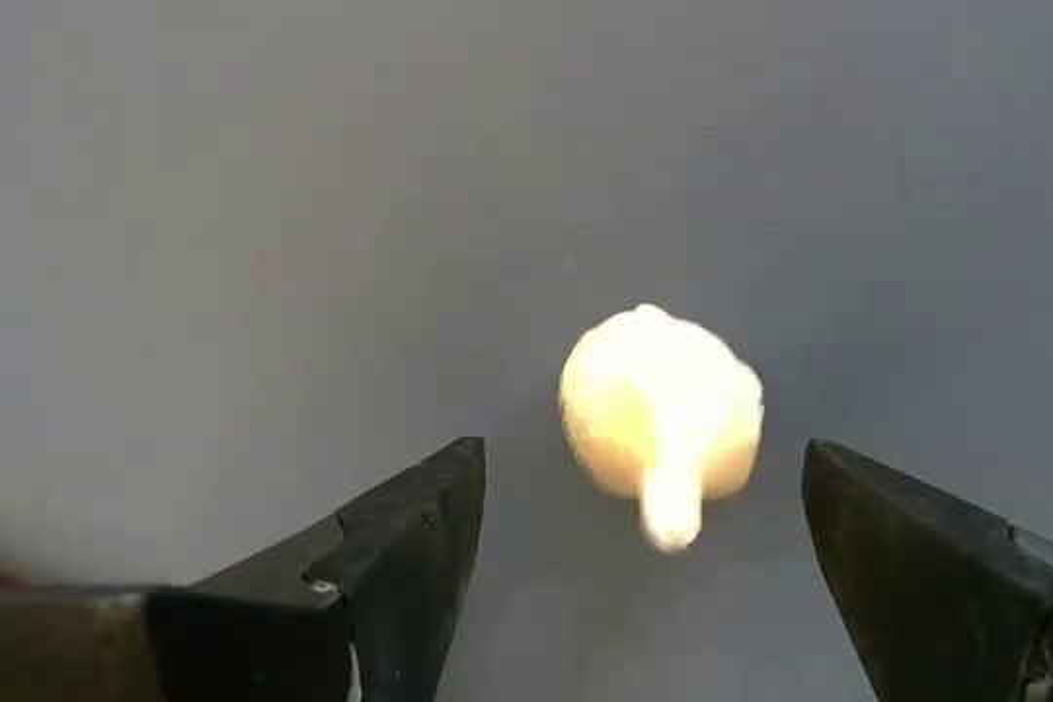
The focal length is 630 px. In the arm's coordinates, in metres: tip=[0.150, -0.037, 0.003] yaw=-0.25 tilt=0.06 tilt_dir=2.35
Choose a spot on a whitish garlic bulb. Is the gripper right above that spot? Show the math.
Whitish garlic bulb: at (660, 402)
Where the gripper would land: (625, 469)
Error right in the image ≈ 0.004 m
Error up in the image ≈ 0.016 m
Image right, in the arm's axes = (cos(yaw), sin(yaw)) = (cos(-0.25), sin(-0.25)) = (0.969, -0.247)
Image up, in the arm's axes = (-sin(yaw), cos(yaw)) = (0.247, 0.969)
Move = error right × image right + error up × image up = 0.004 × (0.969, -0.247) + 0.016 × (0.247, 0.969) = (0.008, 0.015) m
Goal = tip + move = (0.150, -0.037) + (0.008, 0.015) = (0.158, -0.022) m
Distance to move = √(0.008² + 0.015²) = 0.017 m
Lined up (within 0.02 m)? 0.017 < 0.02, so yes
